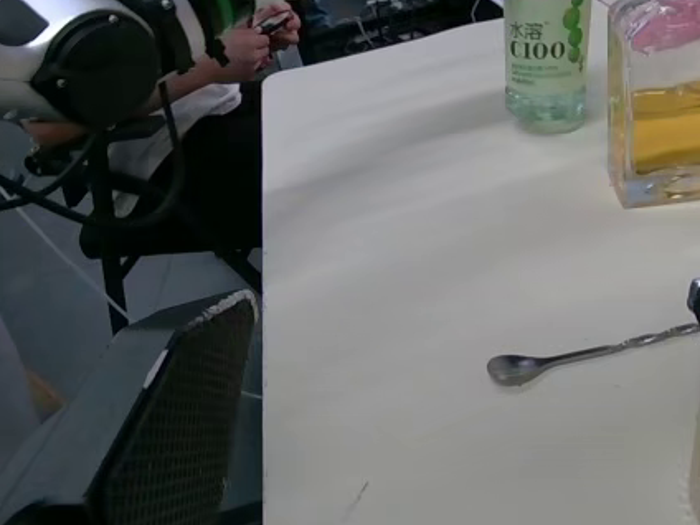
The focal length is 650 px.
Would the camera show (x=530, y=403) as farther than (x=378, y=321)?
No

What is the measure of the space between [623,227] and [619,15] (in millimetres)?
125

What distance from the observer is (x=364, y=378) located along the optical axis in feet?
1.095

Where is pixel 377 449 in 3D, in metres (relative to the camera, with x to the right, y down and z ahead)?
(0.013, 0.085, 0.296)

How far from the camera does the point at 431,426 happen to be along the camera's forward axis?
11.81 inches

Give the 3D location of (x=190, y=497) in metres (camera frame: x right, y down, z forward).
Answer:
(-0.018, 0.027, 0.077)

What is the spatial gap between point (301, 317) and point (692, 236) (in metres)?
0.234

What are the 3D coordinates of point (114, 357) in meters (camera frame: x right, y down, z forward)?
(-0.025, 0.010, 0.072)

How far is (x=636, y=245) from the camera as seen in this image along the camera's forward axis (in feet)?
1.207

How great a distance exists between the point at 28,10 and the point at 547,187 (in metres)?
0.319

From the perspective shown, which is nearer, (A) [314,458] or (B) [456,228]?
(A) [314,458]

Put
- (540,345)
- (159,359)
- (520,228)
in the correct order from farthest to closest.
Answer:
(520,228), (540,345), (159,359)

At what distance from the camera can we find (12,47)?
323mm

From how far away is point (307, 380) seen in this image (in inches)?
13.45

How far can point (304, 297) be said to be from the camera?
0.396m

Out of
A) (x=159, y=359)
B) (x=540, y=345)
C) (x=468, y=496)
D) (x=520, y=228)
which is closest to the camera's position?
(x=159, y=359)

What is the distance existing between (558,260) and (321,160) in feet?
0.757

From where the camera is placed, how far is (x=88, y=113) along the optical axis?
0.346 metres

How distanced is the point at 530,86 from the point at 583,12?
2.56 inches

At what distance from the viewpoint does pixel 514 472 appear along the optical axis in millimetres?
271

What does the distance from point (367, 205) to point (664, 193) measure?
0.199 metres

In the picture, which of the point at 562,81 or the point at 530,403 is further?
the point at 562,81

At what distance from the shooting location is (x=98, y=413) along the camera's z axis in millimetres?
64
